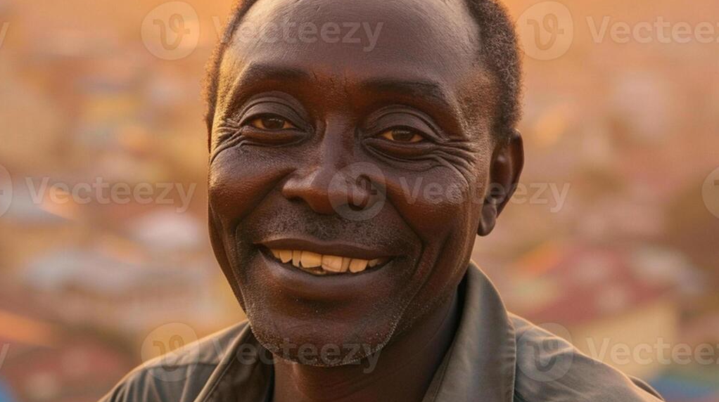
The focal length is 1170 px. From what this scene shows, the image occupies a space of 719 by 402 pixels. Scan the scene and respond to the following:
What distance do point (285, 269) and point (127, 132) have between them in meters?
35.6

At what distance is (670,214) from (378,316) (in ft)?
118

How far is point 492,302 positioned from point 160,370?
29.6 inches

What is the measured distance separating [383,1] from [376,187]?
33cm

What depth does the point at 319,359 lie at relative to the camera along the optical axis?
1.90 m

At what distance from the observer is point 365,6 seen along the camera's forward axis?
6.44 ft

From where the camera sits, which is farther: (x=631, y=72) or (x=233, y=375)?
(x=631, y=72)

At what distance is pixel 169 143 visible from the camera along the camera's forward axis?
36454 millimetres

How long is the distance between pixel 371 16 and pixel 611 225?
34712 millimetres

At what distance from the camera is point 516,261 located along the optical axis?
3364 cm

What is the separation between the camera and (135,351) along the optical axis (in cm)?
3124

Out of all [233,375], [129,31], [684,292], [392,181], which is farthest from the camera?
[129,31]

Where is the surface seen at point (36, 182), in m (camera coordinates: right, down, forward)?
(-9.51, -0.55, 34.15)

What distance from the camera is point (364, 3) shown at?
197 cm

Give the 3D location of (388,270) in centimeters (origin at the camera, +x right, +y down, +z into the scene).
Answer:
(5, 11, 189)

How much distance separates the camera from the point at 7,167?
35.1m

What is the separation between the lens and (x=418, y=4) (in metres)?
1.97

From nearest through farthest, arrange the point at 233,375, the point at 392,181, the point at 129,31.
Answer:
the point at 392,181
the point at 233,375
the point at 129,31

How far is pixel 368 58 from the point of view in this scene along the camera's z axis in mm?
1890

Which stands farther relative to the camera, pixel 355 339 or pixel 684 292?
pixel 684 292

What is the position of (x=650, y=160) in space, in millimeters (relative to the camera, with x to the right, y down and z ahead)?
(9508, -1321, 38639)

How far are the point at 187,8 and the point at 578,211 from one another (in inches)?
564
